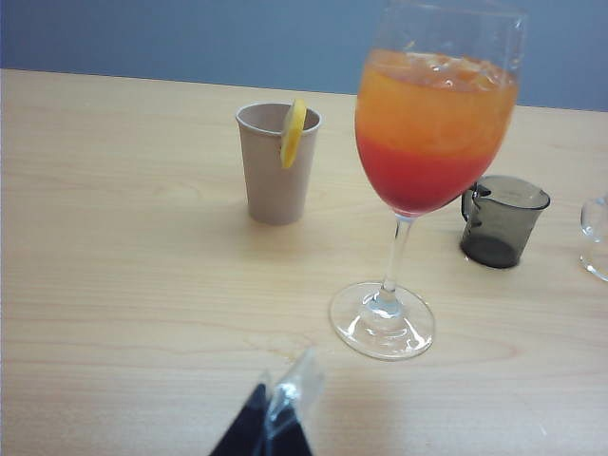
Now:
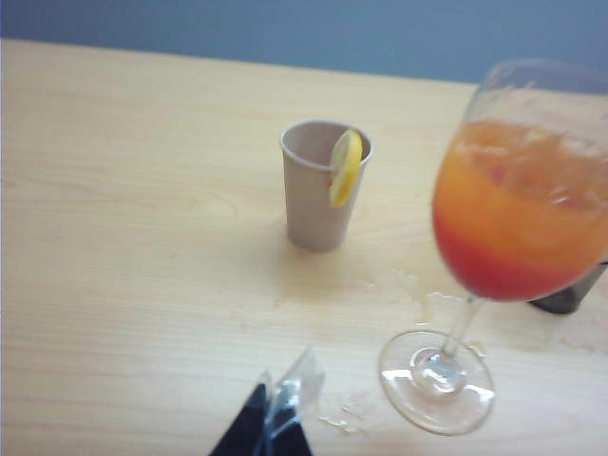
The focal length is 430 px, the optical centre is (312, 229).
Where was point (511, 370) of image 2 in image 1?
[453, 310]
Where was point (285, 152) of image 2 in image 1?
[240, 123]
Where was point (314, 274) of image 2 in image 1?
[273, 241]
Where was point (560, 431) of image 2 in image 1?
[499, 356]
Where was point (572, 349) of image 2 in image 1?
[510, 294]
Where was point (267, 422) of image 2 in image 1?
on the gripper
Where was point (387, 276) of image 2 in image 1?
[340, 242]
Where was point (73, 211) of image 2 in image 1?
[41, 196]
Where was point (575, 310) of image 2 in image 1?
[515, 264]
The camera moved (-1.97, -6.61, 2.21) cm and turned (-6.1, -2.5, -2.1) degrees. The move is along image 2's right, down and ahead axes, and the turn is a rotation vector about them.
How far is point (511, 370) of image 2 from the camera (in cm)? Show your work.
Match in image 1: (453, 310)
Lens distortion: small
Corrected for the turn = (453, 310) rotated by (6.1, 2.5, 2.1) degrees = (470, 270)
Parallax in y = 270 - 370 = -100 px
Pixels from centre = 270 - 229 = 41 px
Depth = (focal length · move down - pixels from centre · move ahead) / parallax = (430 · (-6.61) - 41 · 2.21) / (-100) = (-2842.3 - 90.61) / (-100) = -2932.91 / (-100) = 29.3 cm
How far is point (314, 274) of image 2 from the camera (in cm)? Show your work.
Match in image 1: (273, 241)
Lens distortion: small
Corrected for the turn = (273, 241) rotated by (6.1, 2.5, 2.1) degrees = (292, 194)
Parallax in y = 194 - 274 = -80 px
Pixels from centre = 194 - 229 = -35 px
Depth = (focal length · move down - pixels from centre · move ahead) / parallax = (430 · (-6.61) - (-35) · 2.21) / (-80) = (-2842.3 - (-77.35)) / (-80) = -2764.95 / (-80) = 34.6 cm
